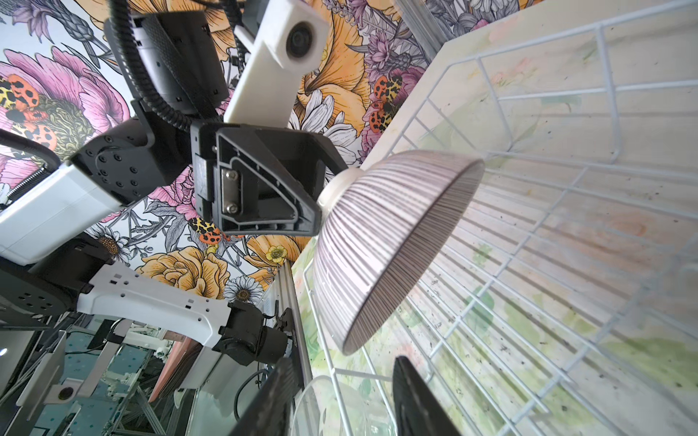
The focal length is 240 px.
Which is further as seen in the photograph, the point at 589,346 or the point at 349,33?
the point at 349,33

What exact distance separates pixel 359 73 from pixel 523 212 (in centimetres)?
55.9

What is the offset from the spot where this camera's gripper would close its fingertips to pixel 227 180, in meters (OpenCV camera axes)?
(-0.072, -0.080, 0.060)

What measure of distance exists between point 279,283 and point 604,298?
0.677 m

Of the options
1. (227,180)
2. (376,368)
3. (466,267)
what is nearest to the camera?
(227,180)

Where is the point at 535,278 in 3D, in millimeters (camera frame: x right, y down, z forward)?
(183, 42, 230)

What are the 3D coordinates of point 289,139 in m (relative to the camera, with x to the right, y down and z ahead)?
(-0.040, -0.065, 0.185)

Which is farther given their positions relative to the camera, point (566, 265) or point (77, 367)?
point (77, 367)

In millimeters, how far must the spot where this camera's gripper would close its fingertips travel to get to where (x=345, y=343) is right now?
9

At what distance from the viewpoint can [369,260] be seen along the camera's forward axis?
86 mm

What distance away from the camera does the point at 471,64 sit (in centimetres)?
48.5

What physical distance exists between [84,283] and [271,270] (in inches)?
18.38

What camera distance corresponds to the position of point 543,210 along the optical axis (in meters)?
0.251

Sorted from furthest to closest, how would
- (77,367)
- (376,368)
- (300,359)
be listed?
(77,367) → (300,359) → (376,368)

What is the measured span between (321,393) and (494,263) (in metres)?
0.302

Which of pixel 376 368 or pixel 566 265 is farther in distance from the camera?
pixel 376 368

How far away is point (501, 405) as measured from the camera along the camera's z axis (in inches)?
8.14

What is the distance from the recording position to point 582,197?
23.2cm

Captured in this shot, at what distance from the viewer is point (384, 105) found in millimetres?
703

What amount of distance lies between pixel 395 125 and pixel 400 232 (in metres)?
0.609

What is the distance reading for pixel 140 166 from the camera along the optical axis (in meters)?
0.218

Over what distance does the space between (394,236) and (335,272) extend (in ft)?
0.094

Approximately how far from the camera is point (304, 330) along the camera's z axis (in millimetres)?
504

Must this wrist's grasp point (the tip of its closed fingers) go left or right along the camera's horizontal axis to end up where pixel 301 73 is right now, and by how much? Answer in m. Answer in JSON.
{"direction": "left", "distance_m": 0.027}

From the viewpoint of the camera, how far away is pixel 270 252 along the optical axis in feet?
2.487

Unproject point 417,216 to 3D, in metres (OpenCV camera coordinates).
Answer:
(0.025, -0.004, 0.081)

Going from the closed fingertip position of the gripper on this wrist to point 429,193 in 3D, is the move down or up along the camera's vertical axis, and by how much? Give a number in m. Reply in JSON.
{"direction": "up", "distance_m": 0.063}
